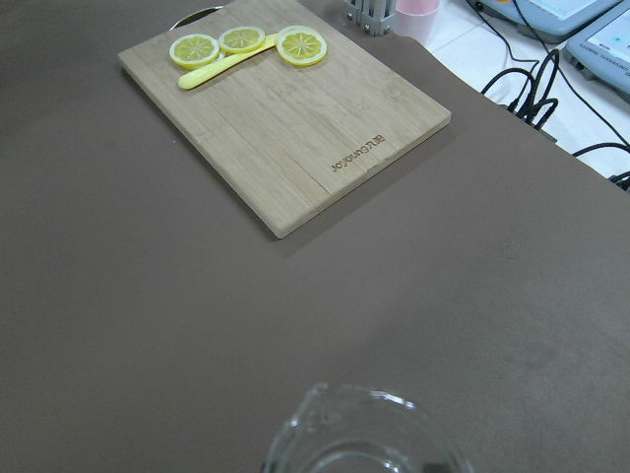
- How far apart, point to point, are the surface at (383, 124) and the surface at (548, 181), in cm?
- About 18.1 centimetres, straight-line.
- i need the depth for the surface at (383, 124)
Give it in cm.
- Somewhere near 48.8 centimetres.
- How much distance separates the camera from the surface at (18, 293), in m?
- Somewhere near 0.405 metres.
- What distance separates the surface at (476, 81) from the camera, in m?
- The depth is 0.695 metres.
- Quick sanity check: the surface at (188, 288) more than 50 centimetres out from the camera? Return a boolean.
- false
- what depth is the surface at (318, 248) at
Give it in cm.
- The surface at (318, 248) sits about 42.9 centimetres away.
